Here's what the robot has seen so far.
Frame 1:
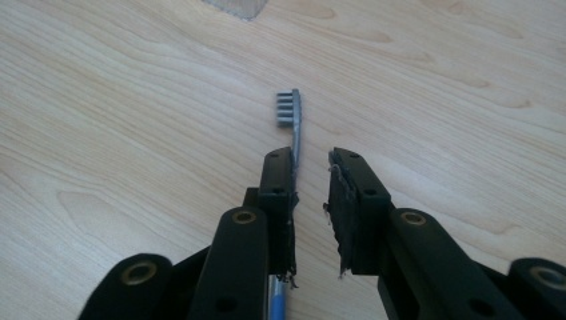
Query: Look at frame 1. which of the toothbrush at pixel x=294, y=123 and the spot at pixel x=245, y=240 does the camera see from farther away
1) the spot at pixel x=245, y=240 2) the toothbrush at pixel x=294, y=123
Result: 2
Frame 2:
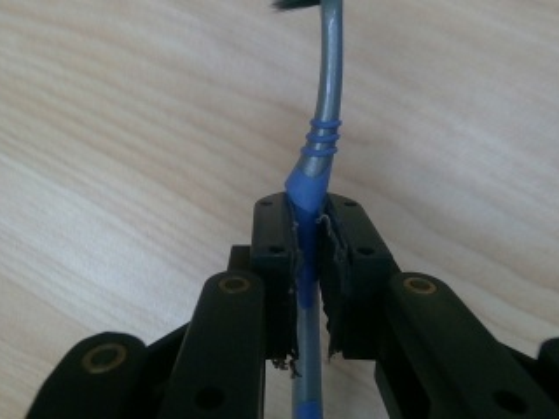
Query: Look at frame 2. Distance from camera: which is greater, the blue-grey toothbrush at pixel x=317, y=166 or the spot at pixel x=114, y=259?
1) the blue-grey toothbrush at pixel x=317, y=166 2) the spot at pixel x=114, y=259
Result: 2
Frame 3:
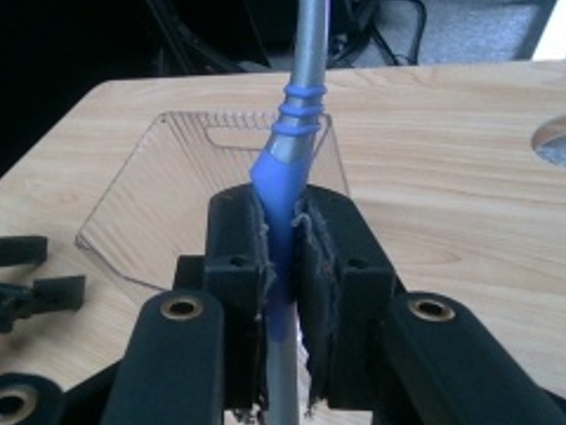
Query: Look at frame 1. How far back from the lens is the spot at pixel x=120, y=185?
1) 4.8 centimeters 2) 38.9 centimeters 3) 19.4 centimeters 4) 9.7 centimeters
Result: 3
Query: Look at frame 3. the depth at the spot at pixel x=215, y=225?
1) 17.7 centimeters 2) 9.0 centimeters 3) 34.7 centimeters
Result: 2
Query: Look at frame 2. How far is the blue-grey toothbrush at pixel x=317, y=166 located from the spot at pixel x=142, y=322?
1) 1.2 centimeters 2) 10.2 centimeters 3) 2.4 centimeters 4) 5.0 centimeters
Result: 2
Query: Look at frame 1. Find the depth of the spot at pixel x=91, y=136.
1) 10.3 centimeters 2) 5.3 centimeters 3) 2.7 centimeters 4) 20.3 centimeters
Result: 4
